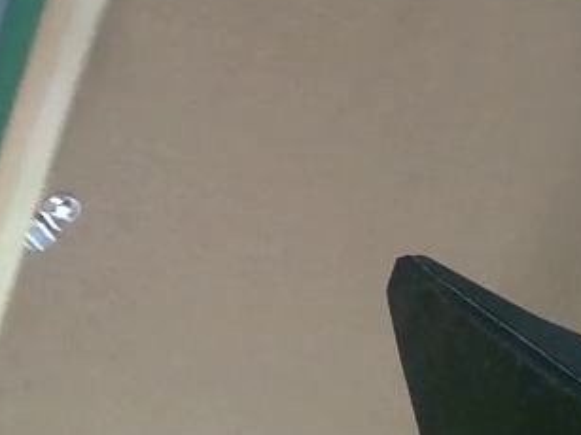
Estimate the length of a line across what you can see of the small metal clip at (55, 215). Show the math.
True size ≈ 1.8 cm
Endpoints: (25, 247), (72, 197)
Apparent size = √((72 - 25)² + (247 - 197)²) = 69 px
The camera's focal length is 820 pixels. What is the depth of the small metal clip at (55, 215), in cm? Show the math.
Depth = focal length · true size / apparent size = 820 · 1.8 / 69 = 21.4 cm
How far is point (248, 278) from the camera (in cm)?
26.7
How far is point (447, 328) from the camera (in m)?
0.119
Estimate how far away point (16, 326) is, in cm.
22.7
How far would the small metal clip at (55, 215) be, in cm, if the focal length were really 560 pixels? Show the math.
Depth = focal length · true size / apparent size = 560 · 1.8 / 69 = 14.6 cm
